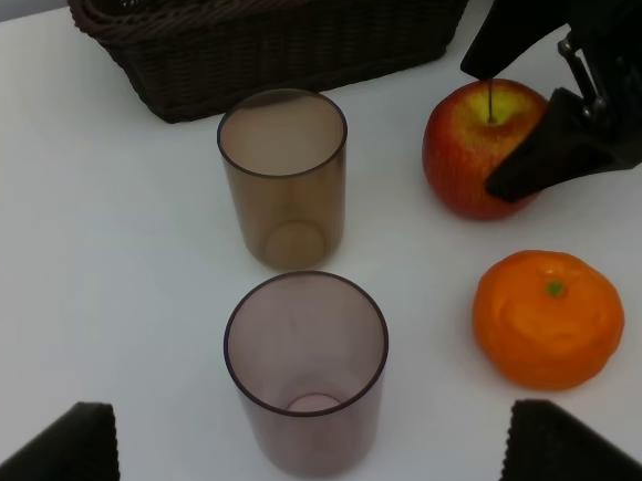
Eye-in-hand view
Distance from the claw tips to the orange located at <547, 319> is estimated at 9 in.
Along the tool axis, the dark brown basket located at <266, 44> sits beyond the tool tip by 15 in.
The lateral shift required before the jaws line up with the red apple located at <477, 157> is 4 in to the right.
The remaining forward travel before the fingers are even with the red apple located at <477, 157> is 11 in.
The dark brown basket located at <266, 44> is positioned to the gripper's left.
